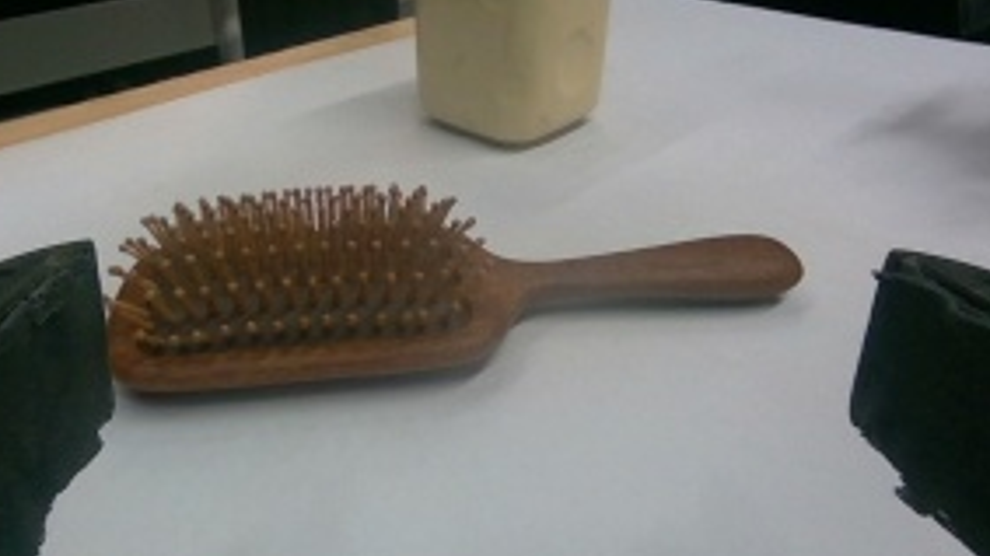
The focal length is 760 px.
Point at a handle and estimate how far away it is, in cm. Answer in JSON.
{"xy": [732, 271], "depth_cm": 26.5}
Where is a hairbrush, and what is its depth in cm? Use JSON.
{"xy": [313, 284], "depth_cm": 22.9}
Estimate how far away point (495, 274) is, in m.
0.26
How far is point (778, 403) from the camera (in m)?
0.23
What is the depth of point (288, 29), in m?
2.39
